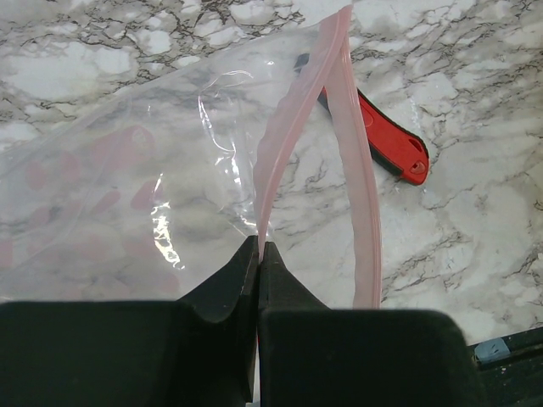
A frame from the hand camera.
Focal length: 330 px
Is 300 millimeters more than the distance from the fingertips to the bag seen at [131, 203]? Yes
